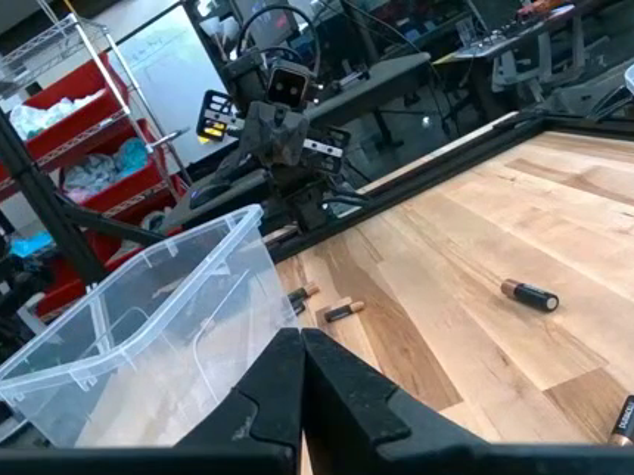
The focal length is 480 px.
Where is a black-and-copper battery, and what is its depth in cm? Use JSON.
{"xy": [521, 292], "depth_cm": 37.7}
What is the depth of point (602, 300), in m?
0.341
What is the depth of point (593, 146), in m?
0.574
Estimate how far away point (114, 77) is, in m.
2.411
